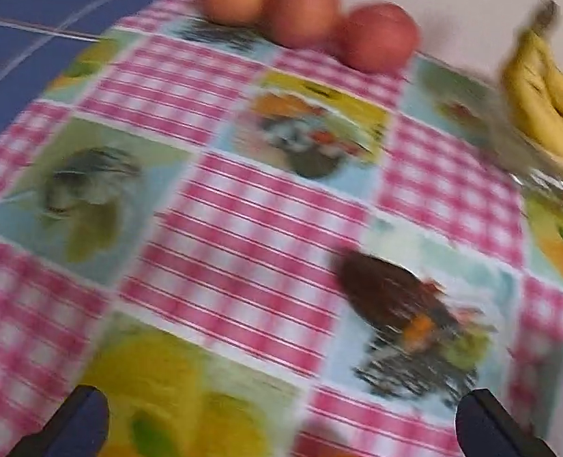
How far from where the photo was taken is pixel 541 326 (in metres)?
0.249

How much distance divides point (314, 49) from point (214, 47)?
100 mm

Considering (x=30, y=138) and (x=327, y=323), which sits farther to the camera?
(x=30, y=138)

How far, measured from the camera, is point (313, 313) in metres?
0.237

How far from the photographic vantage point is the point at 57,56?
34.4 cm

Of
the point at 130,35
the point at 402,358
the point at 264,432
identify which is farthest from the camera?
the point at 130,35

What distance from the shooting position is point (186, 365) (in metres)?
0.209

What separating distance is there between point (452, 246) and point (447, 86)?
0.210 m

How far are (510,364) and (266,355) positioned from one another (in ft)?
0.524

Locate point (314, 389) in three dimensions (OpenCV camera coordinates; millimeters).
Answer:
(18, 85, 212)

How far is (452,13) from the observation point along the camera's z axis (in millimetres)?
382

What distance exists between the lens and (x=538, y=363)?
23.5cm

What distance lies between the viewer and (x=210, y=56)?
356 mm

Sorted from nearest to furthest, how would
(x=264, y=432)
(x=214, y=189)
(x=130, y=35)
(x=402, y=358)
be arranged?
(x=264, y=432) → (x=402, y=358) → (x=214, y=189) → (x=130, y=35)

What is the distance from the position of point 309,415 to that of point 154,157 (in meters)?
0.197

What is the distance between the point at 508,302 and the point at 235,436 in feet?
0.653

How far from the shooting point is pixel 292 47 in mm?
383

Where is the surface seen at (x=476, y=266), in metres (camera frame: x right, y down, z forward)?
(0.134, 0.024, 0.267)

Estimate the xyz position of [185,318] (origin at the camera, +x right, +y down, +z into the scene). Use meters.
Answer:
(-0.053, 0.049, 0.223)

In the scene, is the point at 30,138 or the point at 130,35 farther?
the point at 130,35

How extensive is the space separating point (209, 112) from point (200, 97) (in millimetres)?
20

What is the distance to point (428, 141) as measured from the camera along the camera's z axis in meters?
0.334

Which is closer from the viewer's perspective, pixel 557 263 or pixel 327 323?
pixel 327 323
